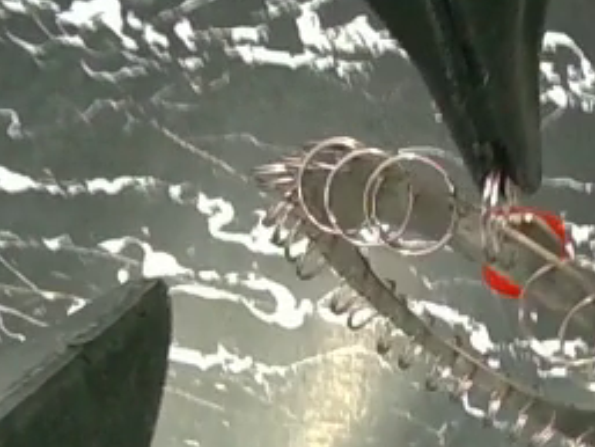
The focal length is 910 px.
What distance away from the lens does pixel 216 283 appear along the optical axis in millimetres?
489

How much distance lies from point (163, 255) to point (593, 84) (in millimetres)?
263

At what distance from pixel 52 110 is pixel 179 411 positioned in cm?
20.8

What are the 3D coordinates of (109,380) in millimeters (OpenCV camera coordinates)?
(-25, 21, 125)

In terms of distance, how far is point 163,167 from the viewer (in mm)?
528

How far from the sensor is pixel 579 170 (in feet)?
1.60

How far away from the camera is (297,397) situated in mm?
454

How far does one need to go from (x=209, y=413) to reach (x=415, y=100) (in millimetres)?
210

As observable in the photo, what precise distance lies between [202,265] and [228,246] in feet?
0.06

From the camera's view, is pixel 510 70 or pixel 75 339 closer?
pixel 75 339

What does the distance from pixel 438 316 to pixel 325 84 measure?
0.530 ft

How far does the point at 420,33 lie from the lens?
156 millimetres

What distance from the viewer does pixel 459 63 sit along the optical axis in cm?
16.1

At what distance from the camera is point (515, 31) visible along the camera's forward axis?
153 mm

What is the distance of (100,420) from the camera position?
12.3 cm

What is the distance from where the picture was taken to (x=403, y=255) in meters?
0.48

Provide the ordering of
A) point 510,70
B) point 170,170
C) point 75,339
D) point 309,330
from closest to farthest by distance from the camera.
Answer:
point 75,339 → point 510,70 → point 309,330 → point 170,170

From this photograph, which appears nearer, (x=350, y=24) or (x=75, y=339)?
(x=75, y=339)

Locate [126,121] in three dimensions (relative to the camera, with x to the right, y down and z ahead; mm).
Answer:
(-99, -60, 546)

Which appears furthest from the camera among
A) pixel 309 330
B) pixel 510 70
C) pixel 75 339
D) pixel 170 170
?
pixel 170 170

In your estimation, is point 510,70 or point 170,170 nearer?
point 510,70

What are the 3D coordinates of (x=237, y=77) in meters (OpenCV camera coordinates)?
(-0.035, -0.088, 0.550)

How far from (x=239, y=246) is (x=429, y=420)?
0.14 metres
